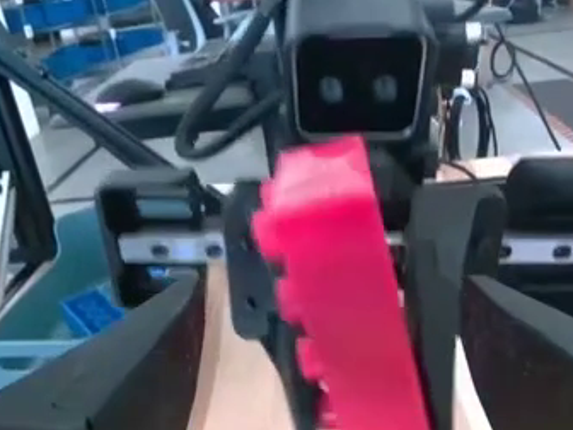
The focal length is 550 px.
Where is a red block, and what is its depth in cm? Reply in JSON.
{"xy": [318, 229], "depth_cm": 10.1}
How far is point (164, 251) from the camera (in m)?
0.20
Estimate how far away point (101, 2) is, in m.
4.96
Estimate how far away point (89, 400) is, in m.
0.06
